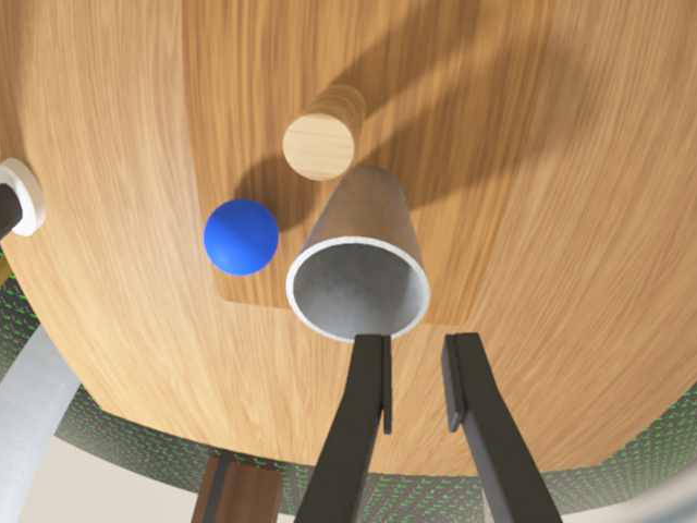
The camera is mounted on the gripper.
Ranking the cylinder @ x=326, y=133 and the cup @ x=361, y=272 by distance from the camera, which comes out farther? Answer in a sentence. The cup lies farther out.
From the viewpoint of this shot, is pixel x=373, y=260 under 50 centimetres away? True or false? true
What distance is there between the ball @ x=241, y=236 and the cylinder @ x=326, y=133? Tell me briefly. Estimated: 11 centimetres.
